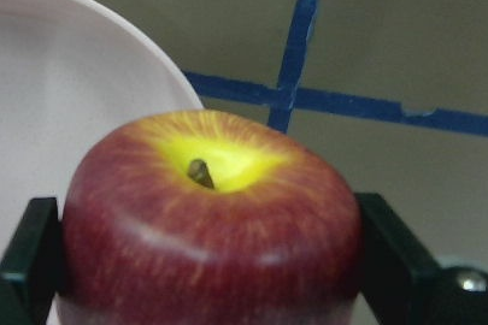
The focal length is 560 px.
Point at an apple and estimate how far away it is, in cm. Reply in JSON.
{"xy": [213, 235], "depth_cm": 11.3}
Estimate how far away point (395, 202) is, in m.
0.266
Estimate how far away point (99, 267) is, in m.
0.118
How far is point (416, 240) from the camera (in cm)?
12.2
